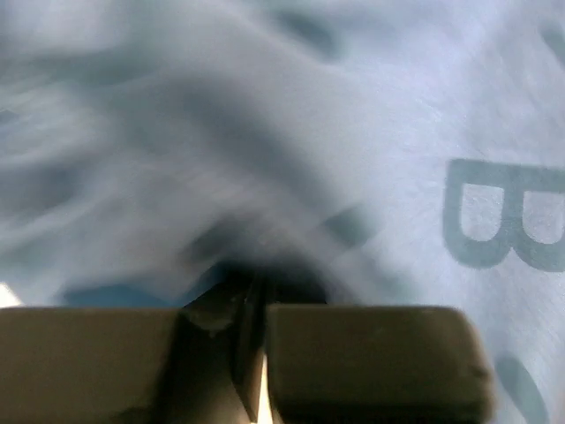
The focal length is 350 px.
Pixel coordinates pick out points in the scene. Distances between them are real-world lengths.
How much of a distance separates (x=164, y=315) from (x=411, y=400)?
27mm

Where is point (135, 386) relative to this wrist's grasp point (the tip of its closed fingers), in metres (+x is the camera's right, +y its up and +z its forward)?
(-0.009, 0.000, -0.115)

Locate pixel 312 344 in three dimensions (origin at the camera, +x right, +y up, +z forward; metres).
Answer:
(0.003, -0.012, 0.033)

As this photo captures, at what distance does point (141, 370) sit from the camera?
3.6cm

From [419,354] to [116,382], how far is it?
0.028 m

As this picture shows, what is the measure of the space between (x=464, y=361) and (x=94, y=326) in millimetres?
35

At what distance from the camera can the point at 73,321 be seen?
3.4 cm

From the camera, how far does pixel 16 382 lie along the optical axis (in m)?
0.030

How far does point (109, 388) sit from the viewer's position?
30 mm

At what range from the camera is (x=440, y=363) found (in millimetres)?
31

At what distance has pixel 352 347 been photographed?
3.2 centimetres

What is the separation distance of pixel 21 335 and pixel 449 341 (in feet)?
0.134

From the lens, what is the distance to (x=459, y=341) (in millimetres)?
33

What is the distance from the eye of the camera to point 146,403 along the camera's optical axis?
0.119ft

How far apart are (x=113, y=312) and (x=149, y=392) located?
10mm

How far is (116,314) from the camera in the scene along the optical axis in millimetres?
34

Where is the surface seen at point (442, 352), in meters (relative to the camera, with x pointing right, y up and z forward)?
(0.015, -0.013, 0.032)

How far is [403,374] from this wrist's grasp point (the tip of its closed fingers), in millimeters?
120

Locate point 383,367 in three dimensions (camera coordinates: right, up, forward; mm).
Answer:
(9, -14, 31)
